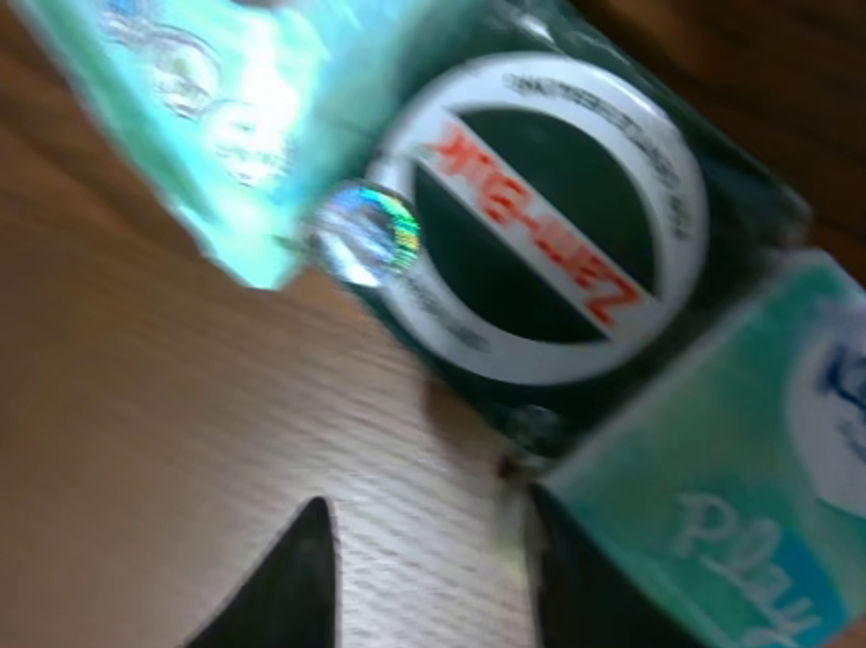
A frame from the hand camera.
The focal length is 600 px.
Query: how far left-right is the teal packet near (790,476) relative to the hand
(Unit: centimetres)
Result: 6 centimetres right
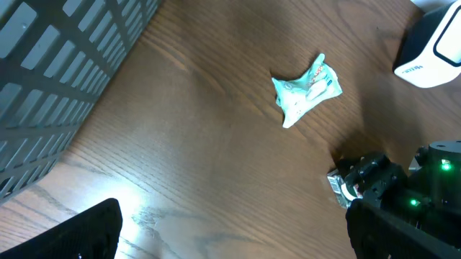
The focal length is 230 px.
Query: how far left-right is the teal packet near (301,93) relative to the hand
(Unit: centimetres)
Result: 10 centimetres right
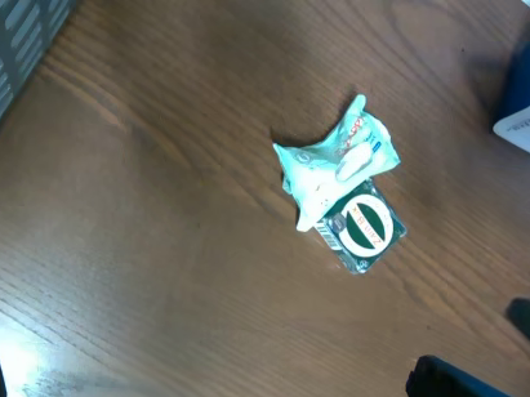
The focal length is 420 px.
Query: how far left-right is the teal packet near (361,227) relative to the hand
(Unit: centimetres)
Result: 14 centimetres right
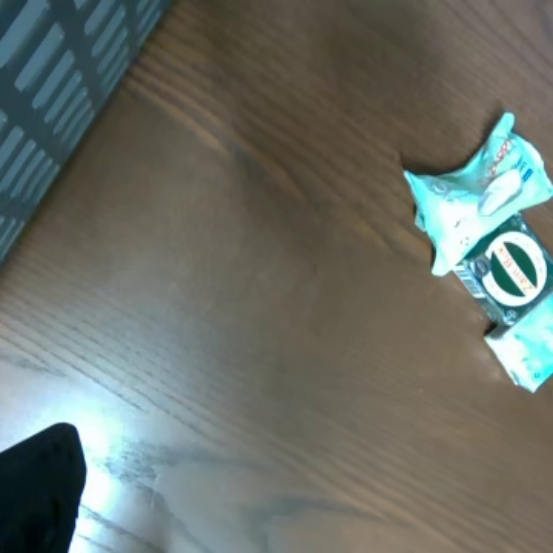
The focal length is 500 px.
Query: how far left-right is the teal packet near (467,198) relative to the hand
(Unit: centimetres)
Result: 10 centimetres right
